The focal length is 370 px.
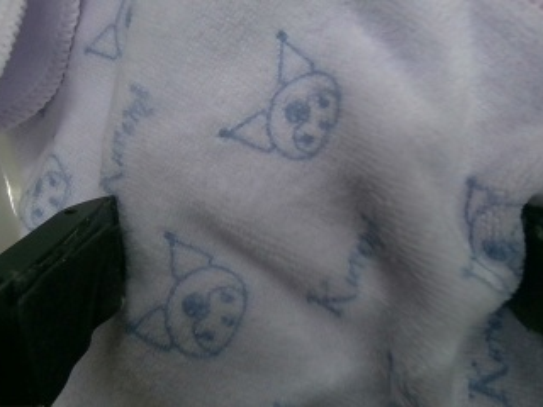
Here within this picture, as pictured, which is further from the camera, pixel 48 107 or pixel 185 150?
pixel 48 107

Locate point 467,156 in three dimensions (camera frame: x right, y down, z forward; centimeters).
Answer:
(4.0, -1.0, 7.6)

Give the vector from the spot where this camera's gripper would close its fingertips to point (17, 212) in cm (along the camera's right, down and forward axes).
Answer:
(-9.0, 0.1, 0.5)

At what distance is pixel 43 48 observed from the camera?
101 millimetres

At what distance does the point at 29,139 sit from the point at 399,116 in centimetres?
10.3

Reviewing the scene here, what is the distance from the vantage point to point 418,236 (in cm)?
7.5

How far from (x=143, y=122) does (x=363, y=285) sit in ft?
0.204

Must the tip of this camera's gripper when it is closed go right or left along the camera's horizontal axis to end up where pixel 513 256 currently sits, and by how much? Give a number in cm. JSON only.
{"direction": "right", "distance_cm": 4.1}

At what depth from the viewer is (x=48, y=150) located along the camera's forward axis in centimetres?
10.3

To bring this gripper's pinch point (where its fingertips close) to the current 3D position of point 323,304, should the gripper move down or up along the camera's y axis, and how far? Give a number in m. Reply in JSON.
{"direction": "down", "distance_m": 0.021}

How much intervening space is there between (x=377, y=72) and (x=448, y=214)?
0.032m

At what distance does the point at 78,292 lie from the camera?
7.0 cm

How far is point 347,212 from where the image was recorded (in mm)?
80

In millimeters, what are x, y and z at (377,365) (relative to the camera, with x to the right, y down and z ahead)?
(24, 37, 85)

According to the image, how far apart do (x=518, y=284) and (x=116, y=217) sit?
0.294ft

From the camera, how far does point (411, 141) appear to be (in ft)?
0.237

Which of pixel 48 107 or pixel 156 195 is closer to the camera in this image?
pixel 156 195

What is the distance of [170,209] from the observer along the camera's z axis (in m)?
0.083

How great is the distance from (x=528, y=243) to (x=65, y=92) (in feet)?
0.391

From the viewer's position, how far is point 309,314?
0.280 feet

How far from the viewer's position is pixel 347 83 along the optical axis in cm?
7.4

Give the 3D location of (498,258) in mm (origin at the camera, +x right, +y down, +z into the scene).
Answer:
(47, 11, 76)

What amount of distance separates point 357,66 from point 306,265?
0.043 metres

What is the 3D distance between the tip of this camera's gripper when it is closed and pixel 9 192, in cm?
9.9
